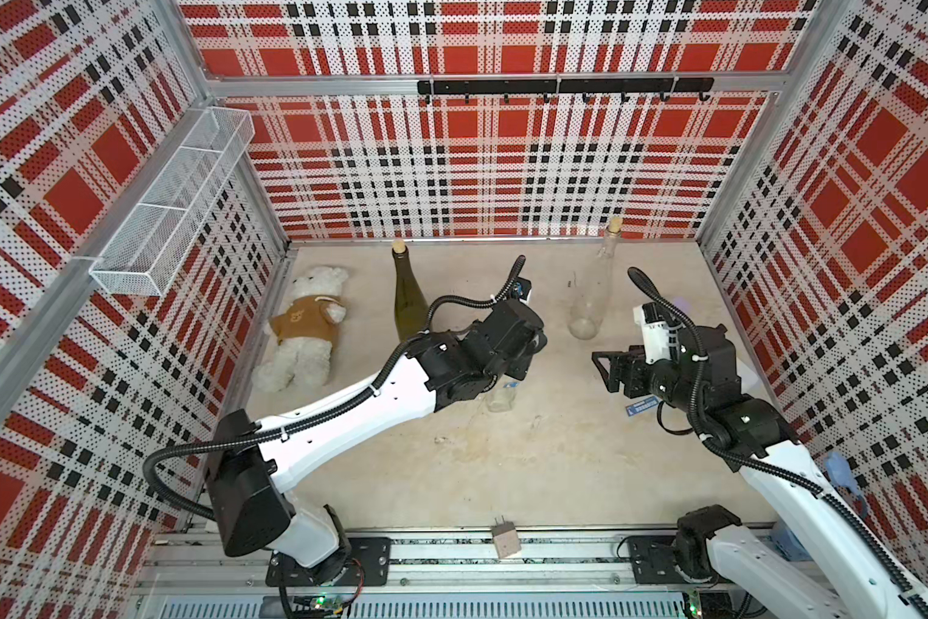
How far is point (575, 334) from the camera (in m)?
1.044
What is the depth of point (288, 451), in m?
0.425
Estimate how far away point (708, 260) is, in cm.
124.7
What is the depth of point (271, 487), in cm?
40.1
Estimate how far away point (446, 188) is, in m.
1.162
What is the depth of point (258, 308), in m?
1.160
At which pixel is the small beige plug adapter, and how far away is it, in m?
(506, 541), 0.753 m
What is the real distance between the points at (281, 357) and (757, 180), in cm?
115.7
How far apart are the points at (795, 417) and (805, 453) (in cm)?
54.0
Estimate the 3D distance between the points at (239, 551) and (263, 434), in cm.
12.4
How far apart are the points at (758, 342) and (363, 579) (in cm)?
97.9
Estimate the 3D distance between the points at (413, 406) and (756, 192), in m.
0.991
